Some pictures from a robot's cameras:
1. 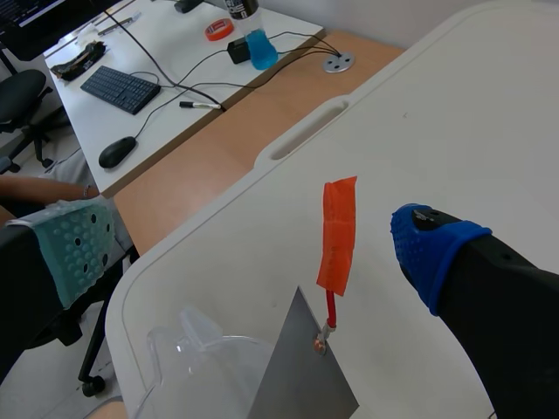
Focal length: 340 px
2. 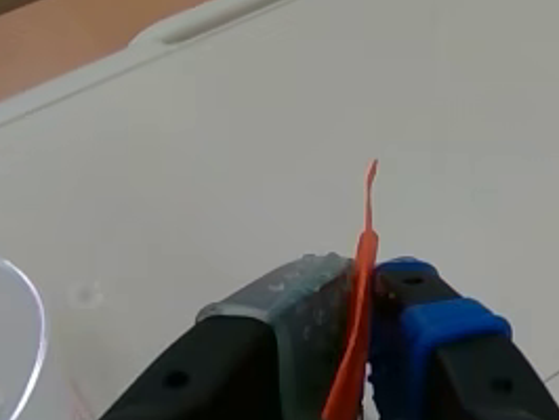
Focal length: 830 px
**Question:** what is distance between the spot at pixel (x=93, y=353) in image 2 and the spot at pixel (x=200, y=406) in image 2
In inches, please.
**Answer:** 9.6 inches

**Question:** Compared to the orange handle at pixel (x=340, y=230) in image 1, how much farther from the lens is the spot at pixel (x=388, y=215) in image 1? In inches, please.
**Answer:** 6.7 inches

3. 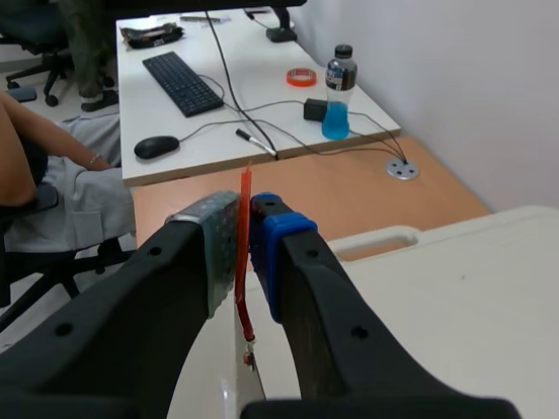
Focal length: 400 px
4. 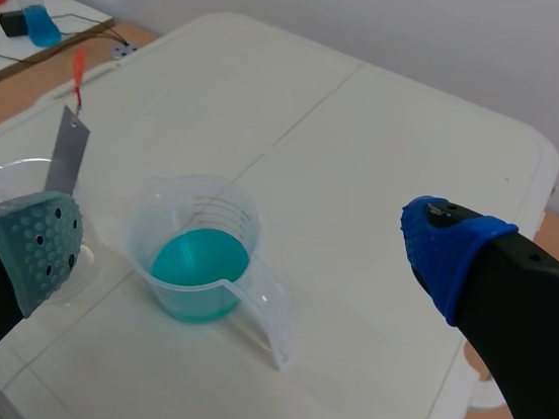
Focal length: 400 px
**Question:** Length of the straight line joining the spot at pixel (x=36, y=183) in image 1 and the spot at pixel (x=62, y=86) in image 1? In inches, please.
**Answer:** 17.2 inches

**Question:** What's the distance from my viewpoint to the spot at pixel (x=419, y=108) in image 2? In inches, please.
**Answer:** 14.7 inches

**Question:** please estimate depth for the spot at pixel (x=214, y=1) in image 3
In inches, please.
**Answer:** 44.6 inches

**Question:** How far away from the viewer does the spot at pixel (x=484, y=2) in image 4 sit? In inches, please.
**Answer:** 21.5 inches

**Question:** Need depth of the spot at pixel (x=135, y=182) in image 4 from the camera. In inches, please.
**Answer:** 16.0 inches

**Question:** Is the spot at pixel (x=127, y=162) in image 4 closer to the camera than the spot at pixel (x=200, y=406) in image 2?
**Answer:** nope

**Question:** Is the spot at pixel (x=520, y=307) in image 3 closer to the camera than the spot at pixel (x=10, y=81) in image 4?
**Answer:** yep

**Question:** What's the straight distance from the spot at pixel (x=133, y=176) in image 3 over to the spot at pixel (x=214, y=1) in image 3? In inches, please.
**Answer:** 24.2 inches

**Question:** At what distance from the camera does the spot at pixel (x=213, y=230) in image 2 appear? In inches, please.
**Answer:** 13.8 inches

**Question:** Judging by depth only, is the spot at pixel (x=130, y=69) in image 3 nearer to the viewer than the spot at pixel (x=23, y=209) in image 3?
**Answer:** nope

